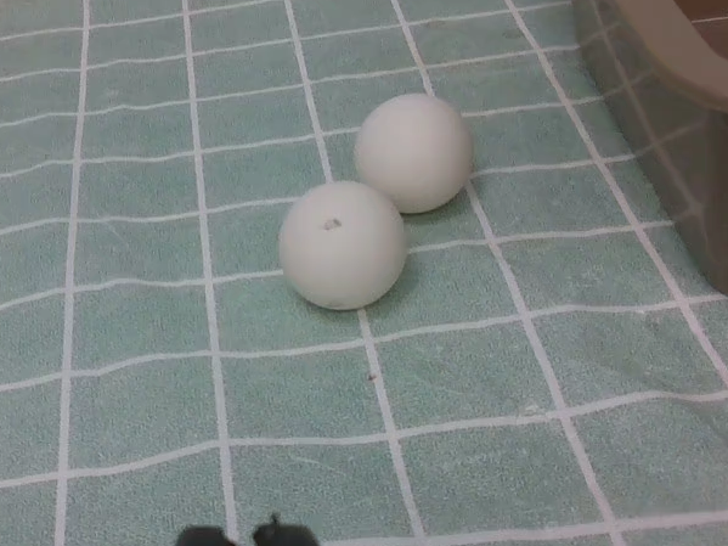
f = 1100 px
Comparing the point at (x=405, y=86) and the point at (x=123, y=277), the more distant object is the point at (x=405, y=86).
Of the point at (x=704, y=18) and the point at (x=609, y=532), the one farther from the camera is the point at (x=704, y=18).
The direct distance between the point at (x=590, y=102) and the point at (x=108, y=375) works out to 21.8 cm.
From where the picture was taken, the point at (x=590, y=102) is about 43.8 cm away.
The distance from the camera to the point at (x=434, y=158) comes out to 36.8 cm.
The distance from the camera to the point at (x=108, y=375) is 32.9 cm.
